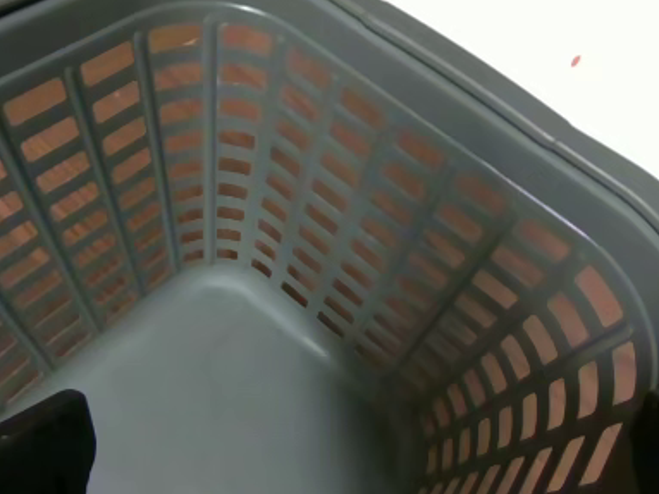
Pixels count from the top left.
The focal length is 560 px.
From the camera's point of view, is the point at <217, 42> or the point at <609, 298> farther away?
[A] the point at <609, 298> [B] the point at <217, 42>
Answer: [B] the point at <217, 42>
How far back from the lens is the point at <320, 274>?
[A] 0.517m [B] 0.353m
Answer: [B] 0.353m
Which has the larger depth value, the point at <577, 324> or the point at <274, 333>?
[A] the point at <577, 324> [B] the point at <274, 333>
Answer: [B] the point at <274, 333>
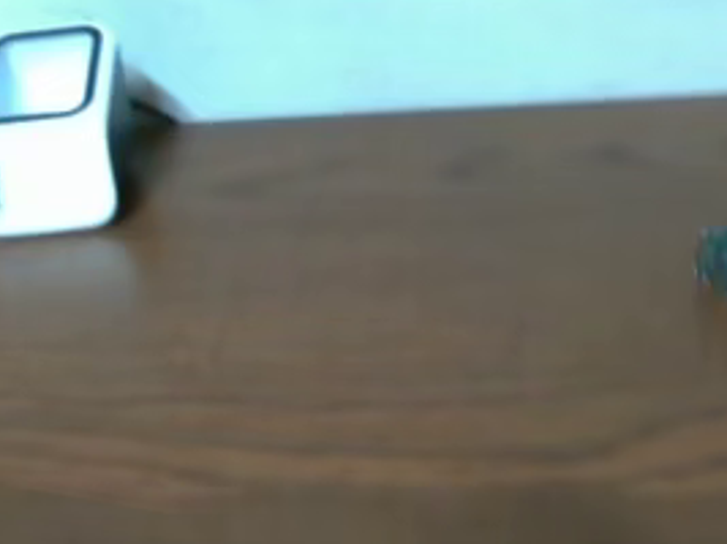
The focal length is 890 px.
From the camera's point of view, is the point at <145, 512> or the point at <107, 36> farther away?
[A] the point at <145, 512> [B] the point at <107, 36>
Answer: [B] the point at <107, 36>
How far back from the lens is the point at <96, 346>?
[A] 0.200m [B] 0.413m
Answer: [B] 0.413m
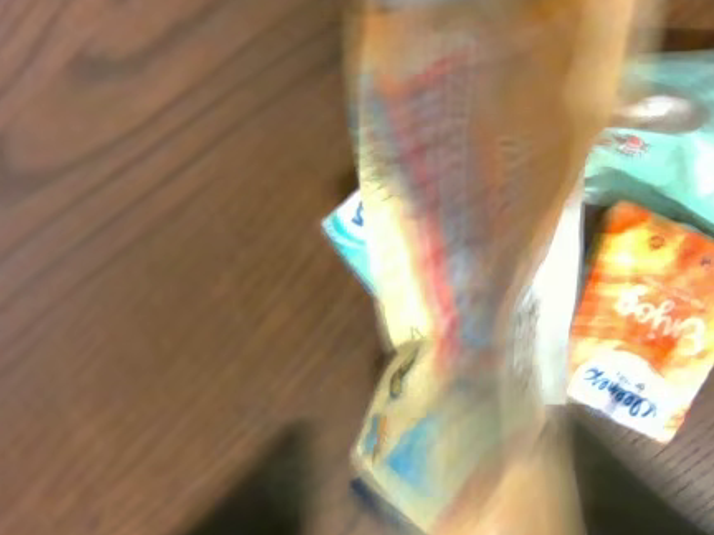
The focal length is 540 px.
From the camera's point of view, is the point at <655, 22> or the point at <699, 241> farther away?
[A] the point at <699, 241> [B] the point at <655, 22>
Answer: [B] the point at <655, 22>
How far back from the lens is the point at <270, 32>?
[A] 0.113m [B] 0.246m
Answer: [B] 0.246m
